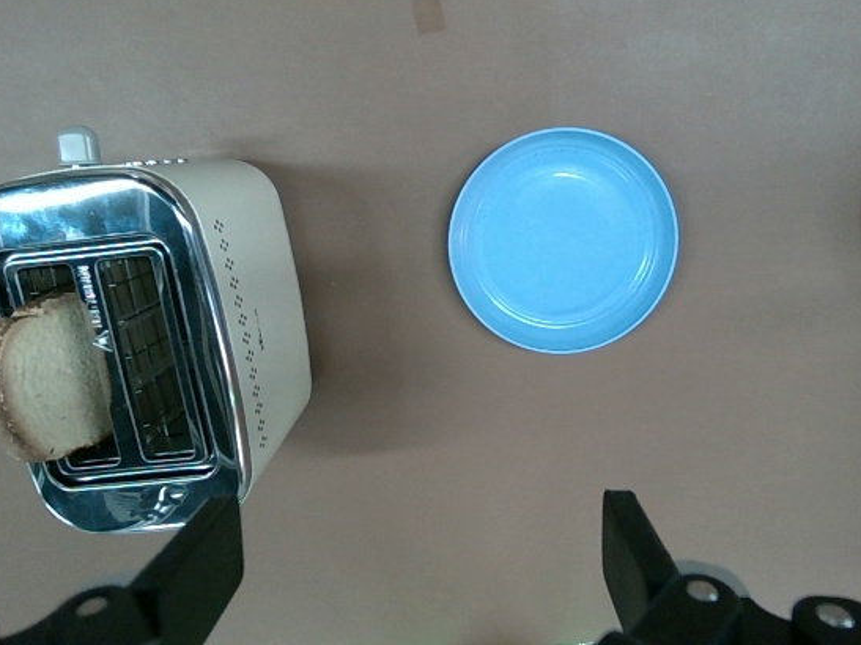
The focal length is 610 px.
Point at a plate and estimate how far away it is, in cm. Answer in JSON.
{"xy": [562, 227], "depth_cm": 54.1}
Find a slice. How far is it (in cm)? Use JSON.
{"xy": [41, 378], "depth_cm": 37.1}
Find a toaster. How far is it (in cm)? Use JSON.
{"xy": [170, 247], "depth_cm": 37.4}
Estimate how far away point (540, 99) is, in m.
0.526
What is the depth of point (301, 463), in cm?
60.4
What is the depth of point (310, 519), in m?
0.617
